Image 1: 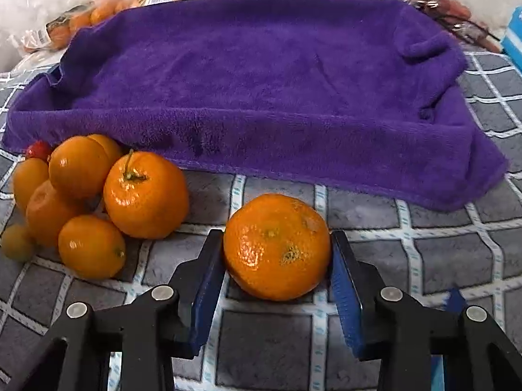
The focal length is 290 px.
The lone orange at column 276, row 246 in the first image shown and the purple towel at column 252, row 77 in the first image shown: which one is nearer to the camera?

lone orange

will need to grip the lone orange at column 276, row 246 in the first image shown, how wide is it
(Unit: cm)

4.1

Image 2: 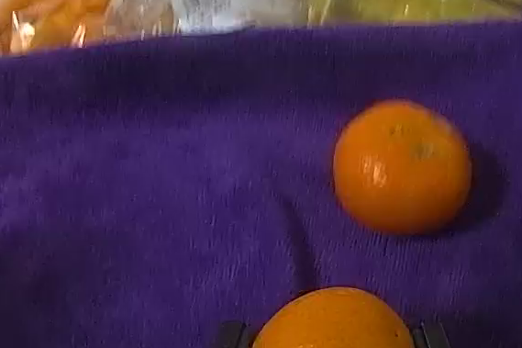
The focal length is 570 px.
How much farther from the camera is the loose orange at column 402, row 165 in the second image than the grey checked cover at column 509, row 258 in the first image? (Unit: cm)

5.8

